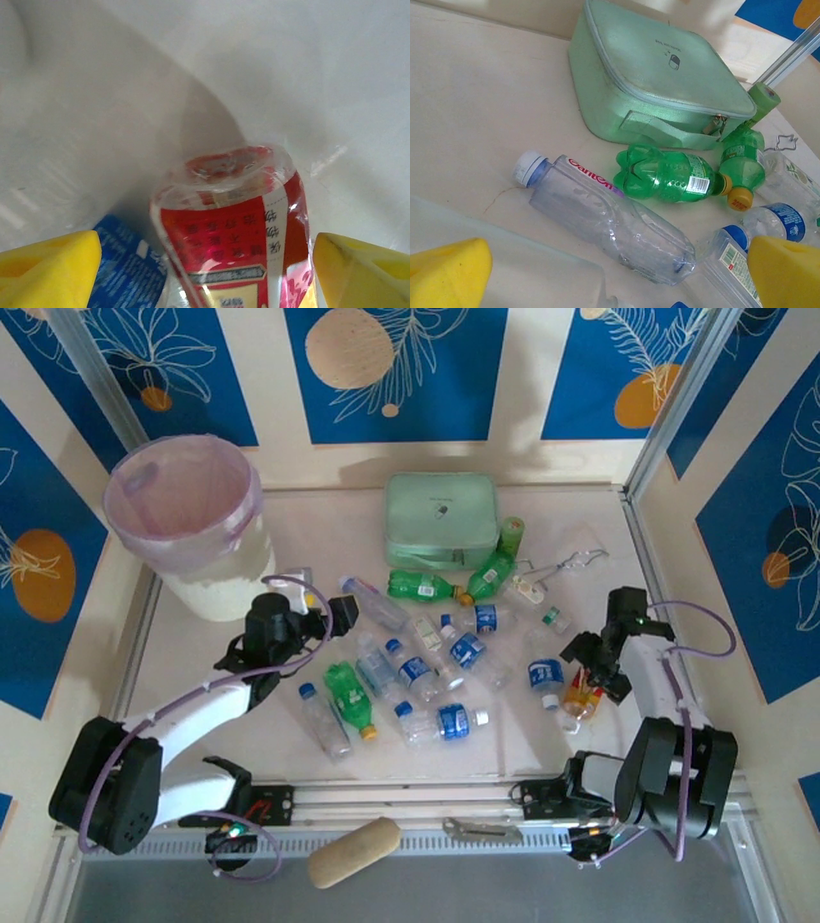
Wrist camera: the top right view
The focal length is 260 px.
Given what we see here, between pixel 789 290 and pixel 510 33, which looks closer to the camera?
pixel 789 290

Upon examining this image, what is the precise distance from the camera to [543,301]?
0.20m

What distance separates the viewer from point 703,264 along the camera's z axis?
0.743 feet

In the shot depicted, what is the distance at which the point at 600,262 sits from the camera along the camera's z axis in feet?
0.79

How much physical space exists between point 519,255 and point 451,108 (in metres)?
0.17

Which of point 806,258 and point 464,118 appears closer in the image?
point 806,258

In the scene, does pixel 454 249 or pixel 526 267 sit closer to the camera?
pixel 454 249

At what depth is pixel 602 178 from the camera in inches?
9.39

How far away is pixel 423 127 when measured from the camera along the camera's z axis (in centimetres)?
24.9

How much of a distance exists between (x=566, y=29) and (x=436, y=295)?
1.620 feet

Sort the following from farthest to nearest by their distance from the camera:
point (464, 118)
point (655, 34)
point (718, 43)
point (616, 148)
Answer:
point (718, 43) > point (655, 34) > point (616, 148) > point (464, 118)

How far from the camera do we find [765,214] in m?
0.31

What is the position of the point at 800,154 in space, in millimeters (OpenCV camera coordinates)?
(423, 0, 582)

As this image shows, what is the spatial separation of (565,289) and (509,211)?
8.5 centimetres

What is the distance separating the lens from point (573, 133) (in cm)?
32.8

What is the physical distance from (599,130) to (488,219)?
0.17 meters

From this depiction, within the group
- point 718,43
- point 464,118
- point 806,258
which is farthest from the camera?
point 718,43

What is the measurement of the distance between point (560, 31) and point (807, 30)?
2.093 feet

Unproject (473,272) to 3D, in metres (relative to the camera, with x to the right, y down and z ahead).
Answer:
(-0.047, 0.039, 0.084)

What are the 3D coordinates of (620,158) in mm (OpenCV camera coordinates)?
(7, 5, 288)

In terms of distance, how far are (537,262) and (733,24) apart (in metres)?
0.63

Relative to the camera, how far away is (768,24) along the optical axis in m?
0.61

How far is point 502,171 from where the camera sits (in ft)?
0.84
